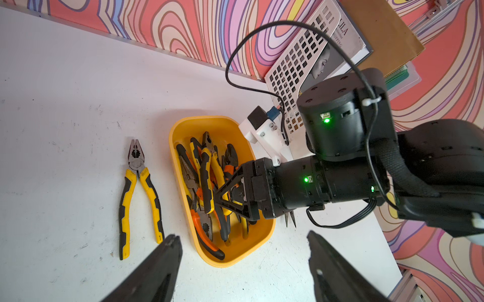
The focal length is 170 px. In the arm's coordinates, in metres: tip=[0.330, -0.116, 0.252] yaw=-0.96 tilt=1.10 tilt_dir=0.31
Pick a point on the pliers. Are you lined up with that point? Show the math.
Pliers: at (137, 169)
Spot straight below the gripper: (168, 254)
Error right in the picture ≈ -0.077 m
Error up in the picture ≈ 0.115 m
Picture right, in the arm's axes = (cos(yaw), sin(yaw)) = (cos(-0.96), sin(-0.96)) = (0.574, -0.819)
Picture up, in the arm's axes = (-sin(yaw), cos(yaw)) = (0.819, 0.574)
Move = error right × picture right + error up × picture up = -0.077 × (0.574, -0.819) + 0.115 × (0.819, 0.574) = (0.050, 0.129) m
New position = tip + move = (0.330, -0.116) + (0.050, 0.129) = (0.380, 0.013) m
Distance to move = √(0.050² + 0.129²) = 0.138 m
Lined up (within 0.02 m)? 0.138 ≥ 0.02, so no
